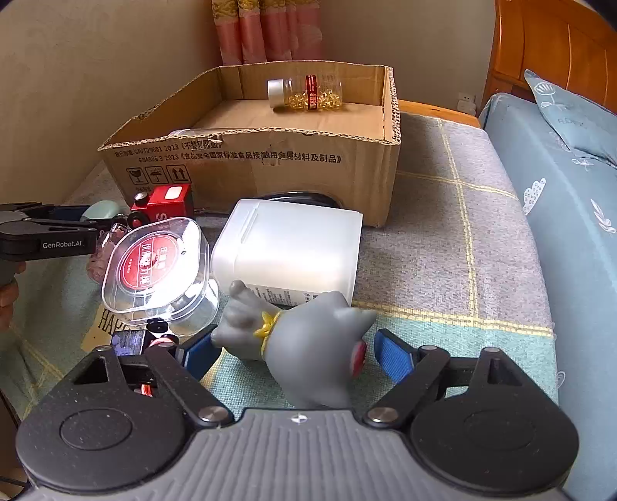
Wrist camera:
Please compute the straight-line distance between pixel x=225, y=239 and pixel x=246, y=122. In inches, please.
9.0 inches.
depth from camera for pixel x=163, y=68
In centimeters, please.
43.8 centimeters.
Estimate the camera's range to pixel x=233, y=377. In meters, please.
0.156 meters.
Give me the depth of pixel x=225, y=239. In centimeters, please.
16.5 centimeters.
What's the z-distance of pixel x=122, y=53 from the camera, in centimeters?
32.5 centimeters.
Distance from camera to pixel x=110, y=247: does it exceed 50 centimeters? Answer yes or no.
No.
